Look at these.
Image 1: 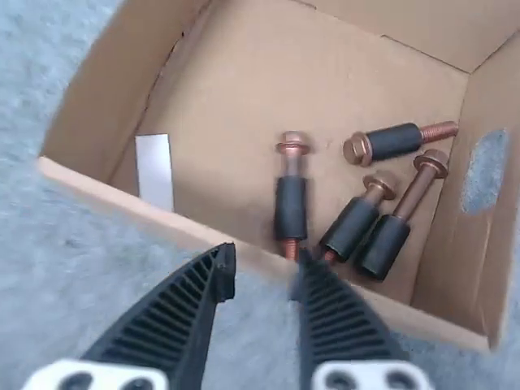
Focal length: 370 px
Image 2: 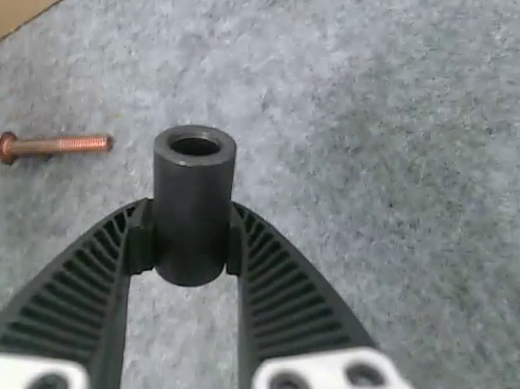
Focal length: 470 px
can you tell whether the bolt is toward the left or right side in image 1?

Right

